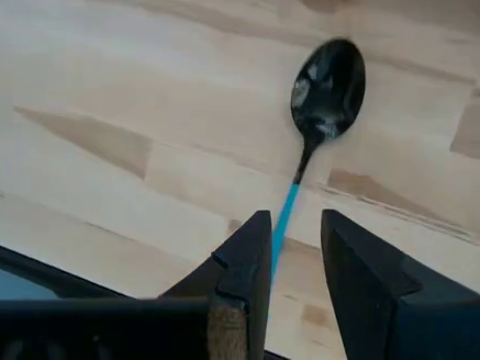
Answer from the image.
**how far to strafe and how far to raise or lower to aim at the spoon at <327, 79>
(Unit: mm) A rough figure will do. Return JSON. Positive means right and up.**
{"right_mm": 25, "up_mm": 28}

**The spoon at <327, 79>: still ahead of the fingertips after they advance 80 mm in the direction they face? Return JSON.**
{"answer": true}

